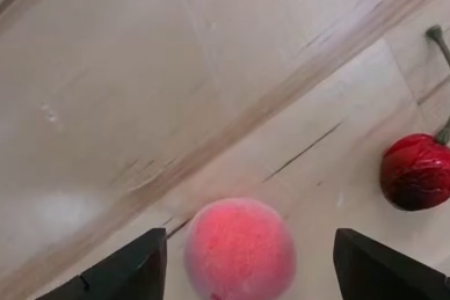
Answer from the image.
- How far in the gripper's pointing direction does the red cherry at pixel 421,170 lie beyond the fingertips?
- 0.8 centimeters
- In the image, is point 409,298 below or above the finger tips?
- Below
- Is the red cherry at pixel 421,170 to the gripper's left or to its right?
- Right
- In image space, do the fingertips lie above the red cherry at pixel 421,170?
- No
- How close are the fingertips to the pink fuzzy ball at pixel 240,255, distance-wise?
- 1.0 centimeters
